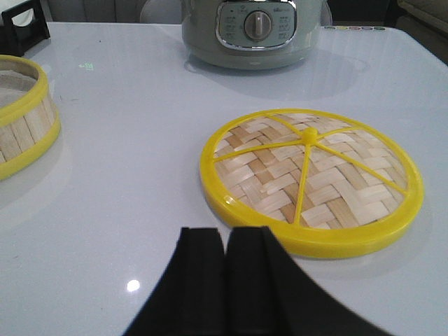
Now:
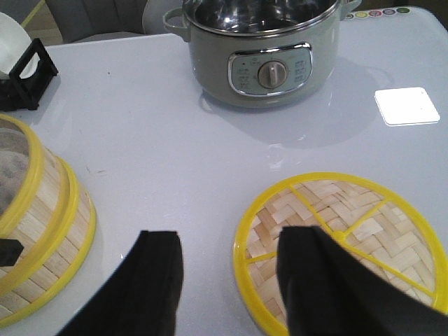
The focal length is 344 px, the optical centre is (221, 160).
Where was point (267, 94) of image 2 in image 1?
[252, 48]
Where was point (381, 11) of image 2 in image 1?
[359, 27]
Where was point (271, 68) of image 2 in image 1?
[258, 18]
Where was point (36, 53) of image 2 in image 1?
[32, 9]
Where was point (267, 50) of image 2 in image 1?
[254, 0]
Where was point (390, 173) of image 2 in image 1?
[364, 121]
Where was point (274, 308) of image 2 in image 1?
[238, 192]
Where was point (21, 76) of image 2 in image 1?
[14, 21]
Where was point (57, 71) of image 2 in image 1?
[48, 36]
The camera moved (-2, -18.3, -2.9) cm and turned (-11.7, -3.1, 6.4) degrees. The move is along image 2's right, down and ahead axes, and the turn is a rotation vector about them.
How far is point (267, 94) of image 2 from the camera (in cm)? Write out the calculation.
Match in image 1: (252, 48)
Lens distortion: small
Corrected for the turn = (252, 48) rotated by (11.7, 3.1, -6.4) degrees = (257, -42)
Disparity in y = -42 − 94 = -136 px
Pixels from centre = -42 − 160 = -202 px
Depth = (focal length × move down − pixels from centre × move ahead) / disparity = (344 × (-18.3) − (-202) × (-2.9)) / (-136) = (-6295.2 − 585.8) / (-136) = -6881 / (-136) = 50.6 cm
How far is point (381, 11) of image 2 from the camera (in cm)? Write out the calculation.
Match in image 1: (359, 27)
Lens distortion: small
Corrected for the turn = (359, 27) rotated by (11.7, 3.1, -6.4) degrees = (377, -85)
Disparity in y = -85 − 11 = -96 px
Pixels from centre = -85 − 160 = -245 px
Depth = (focal length × move down − pixels from centre × move ahead) / disparity = (344 × (-18.3) − (-245) × (-2.9)) / (-96) = (-6295.2 − 710.5) / (-96) = -7005.7 / (-96) = 73.0 cm
